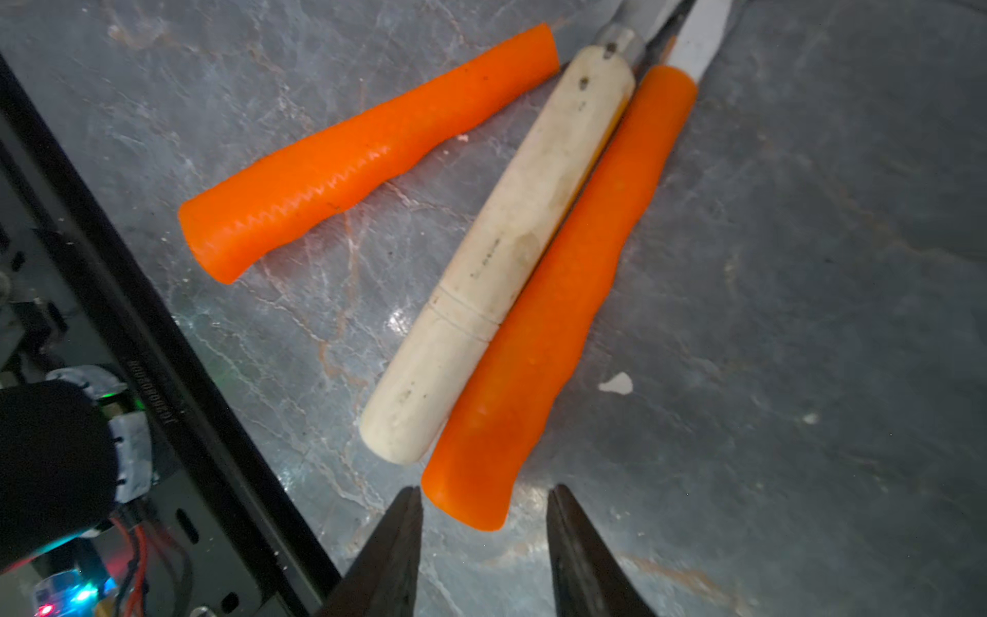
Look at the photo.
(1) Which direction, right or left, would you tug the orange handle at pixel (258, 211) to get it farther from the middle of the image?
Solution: left
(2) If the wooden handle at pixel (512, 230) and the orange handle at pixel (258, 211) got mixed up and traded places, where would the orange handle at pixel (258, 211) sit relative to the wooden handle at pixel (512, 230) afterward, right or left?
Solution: right
